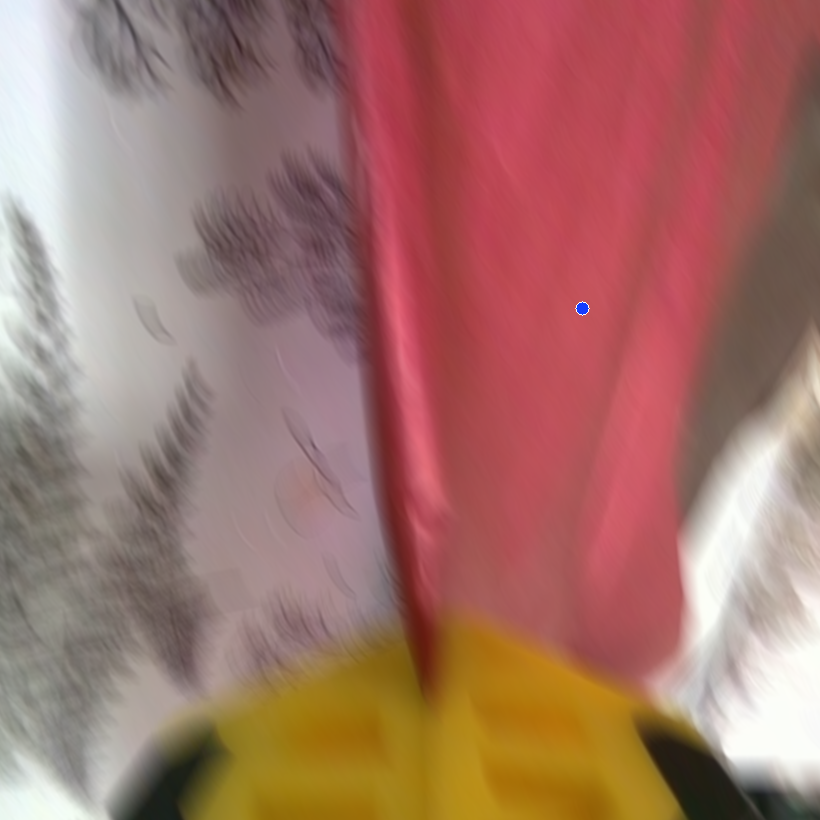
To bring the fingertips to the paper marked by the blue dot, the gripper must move 3.3 centimeters to the right, 3.0 centimeters up and 6.6 centimeters forward.
